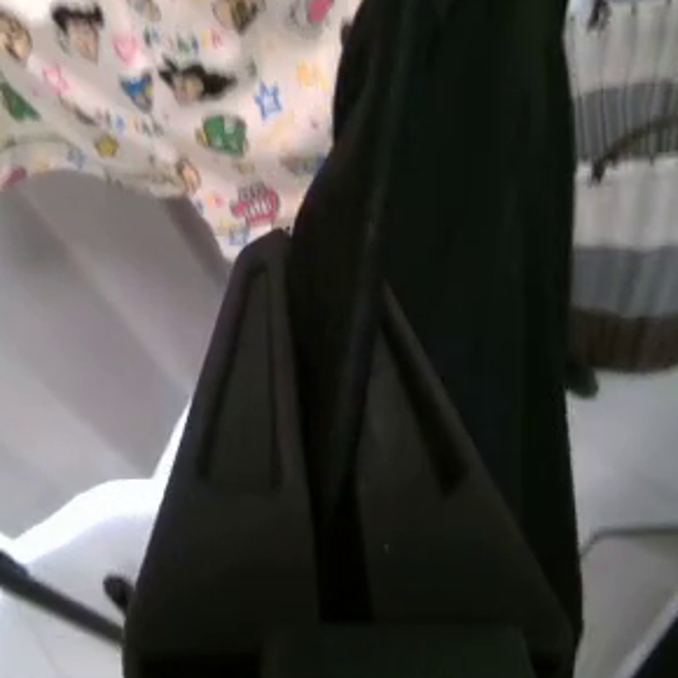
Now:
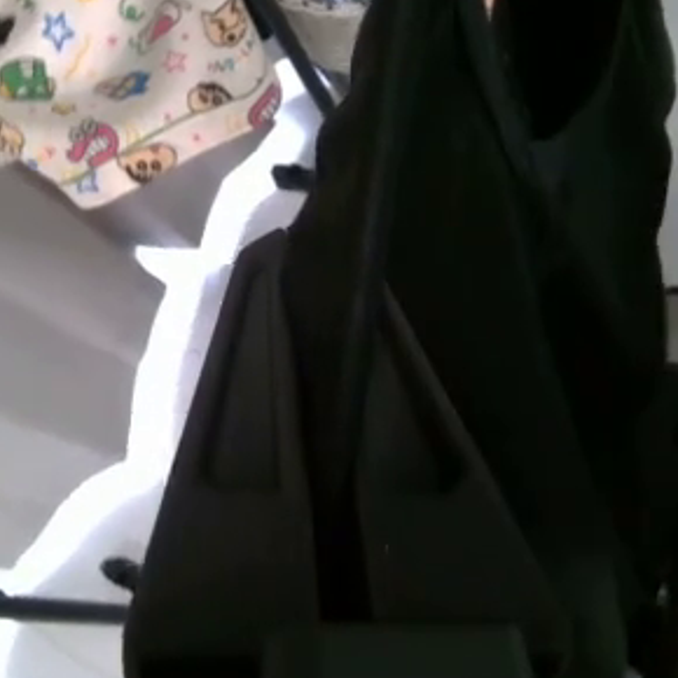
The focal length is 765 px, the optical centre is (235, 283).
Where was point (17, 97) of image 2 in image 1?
[211, 146]
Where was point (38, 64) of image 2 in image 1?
[241, 124]
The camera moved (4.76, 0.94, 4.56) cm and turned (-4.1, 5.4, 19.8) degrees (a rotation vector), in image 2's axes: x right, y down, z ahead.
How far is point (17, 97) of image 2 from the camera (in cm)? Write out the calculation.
Match in image 1: (211, 146)
Lens distortion: small
With the camera's turn undone = (211, 146) rotated by (4.1, -5.4, -19.8) degrees = (83, 117)
Parallax in x = 83 − 17 = 66 px
Pixels from centre = 83 − 235 = -152 px
Depth = (focal length × move right − pixels from centre × move ahead) / parallax = (765 × 4.76 − (-152) × 4.56) / 66 = (3641.4 − (-693.12)) / 66 = 4334.52 / 66 = 65.7 cm
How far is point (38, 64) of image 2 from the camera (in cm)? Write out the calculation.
Match in image 1: (241, 124)
Lens distortion: small
With the camera's turn undone = (241, 124) rotated by (4.1, -5.4, -19.8) degrees = (104, 86)
Parallax in x = 104 − 38 = 66 px
Pixels from centre = 104 − 235 = -131 px
Depth = (focal length × move right − pixels from centre × move ahead) / parallax = (765 × 4.76 − (-131) × 4.56) / 66 = (3641.4 − (-597.36)) / 66 = 4238.76 / 66 = 64.2 cm
